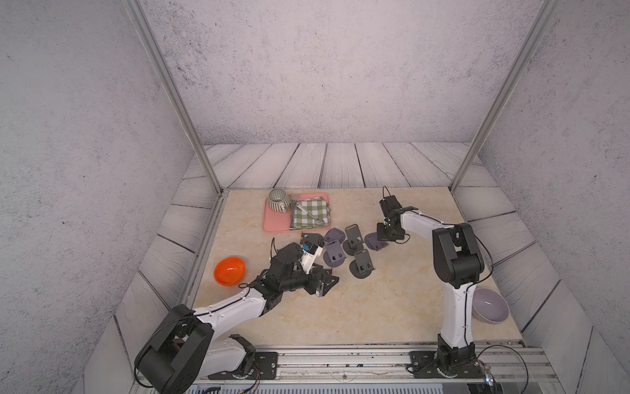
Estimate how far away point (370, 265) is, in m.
0.915
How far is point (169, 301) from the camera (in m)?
0.882
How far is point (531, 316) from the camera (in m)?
0.816
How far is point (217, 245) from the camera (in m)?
1.036
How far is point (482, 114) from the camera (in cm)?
97.9
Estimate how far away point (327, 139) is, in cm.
107.0
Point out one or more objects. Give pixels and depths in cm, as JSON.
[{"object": "white handled spoon", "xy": [320, 222], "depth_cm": 107.8}, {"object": "aluminium front rail", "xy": [524, 368], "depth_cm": 74.2}, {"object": "green checkered cloth", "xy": [318, 207], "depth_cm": 114.4}]
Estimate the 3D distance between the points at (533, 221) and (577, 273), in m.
0.193
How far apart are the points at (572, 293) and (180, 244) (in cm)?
126.3
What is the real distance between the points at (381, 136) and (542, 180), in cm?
56.4
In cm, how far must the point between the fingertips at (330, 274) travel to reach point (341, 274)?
14.1
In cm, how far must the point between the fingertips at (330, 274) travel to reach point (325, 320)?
16.4
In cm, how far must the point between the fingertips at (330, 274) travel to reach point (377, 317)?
22.2
